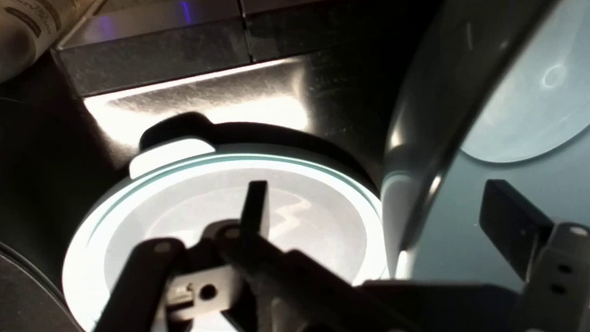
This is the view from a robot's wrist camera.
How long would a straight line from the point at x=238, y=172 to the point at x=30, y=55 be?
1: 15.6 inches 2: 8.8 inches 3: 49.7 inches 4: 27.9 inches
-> 2: 8.8 inches
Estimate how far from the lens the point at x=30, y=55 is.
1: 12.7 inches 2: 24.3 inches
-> 1: 12.7 inches
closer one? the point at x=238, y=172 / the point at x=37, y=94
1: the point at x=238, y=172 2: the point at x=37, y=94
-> 1: the point at x=238, y=172
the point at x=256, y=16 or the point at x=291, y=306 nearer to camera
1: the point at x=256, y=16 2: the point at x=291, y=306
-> 2: the point at x=291, y=306
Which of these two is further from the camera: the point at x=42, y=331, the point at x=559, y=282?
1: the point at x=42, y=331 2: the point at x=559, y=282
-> 1: the point at x=42, y=331
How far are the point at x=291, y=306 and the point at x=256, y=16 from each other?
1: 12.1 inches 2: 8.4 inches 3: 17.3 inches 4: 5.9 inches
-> 4: 5.9 inches
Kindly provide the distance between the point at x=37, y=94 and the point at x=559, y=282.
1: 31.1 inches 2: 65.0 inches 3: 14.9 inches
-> 3: 14.9 inches
